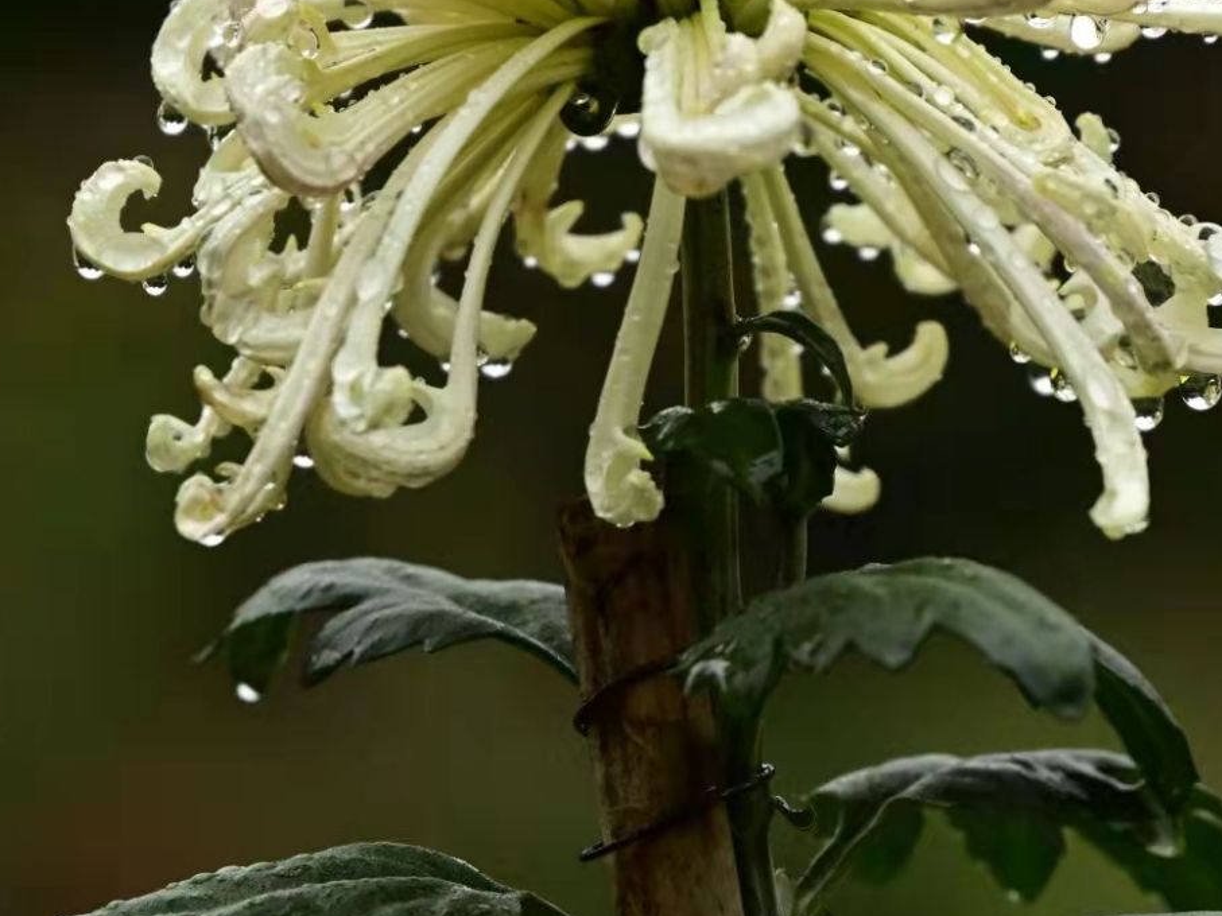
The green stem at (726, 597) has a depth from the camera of 17.6 in.
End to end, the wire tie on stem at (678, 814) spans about 0.9 in.
